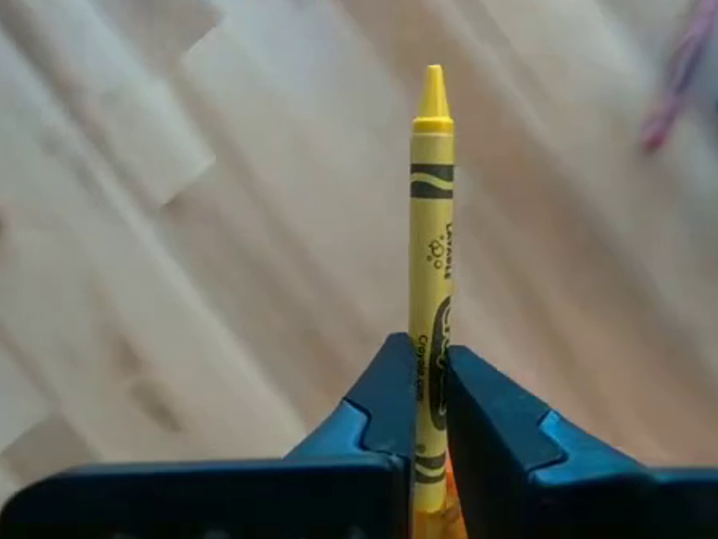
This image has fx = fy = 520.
i need the depth for the slim yellow wax crayon at (429, 226)
Answer in inches.
3.6 inches

distance from camera to point (399, 155)? Answer in inches.
9.2 inches

Which of the two, point (688, 75) or point (102, 290), is further from the camera?
point (102, 290)

Determine the distance from the slim yellow wax crayon at (429, 226) to point (629, 104). Answer in inches.
7.1 inches

